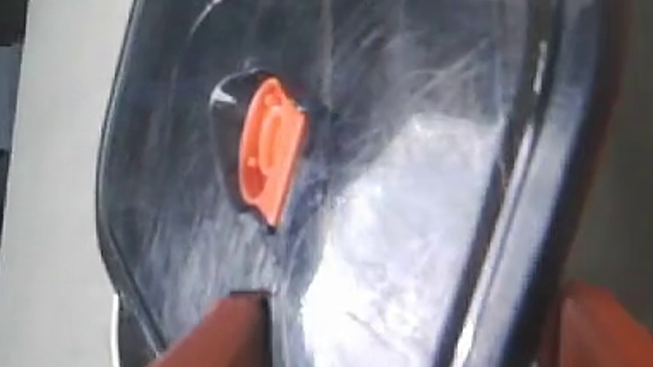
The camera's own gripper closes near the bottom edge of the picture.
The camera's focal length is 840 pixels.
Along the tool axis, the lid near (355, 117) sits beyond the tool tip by 2.0 inches.
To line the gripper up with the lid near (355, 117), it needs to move 0.4 inches to the left.
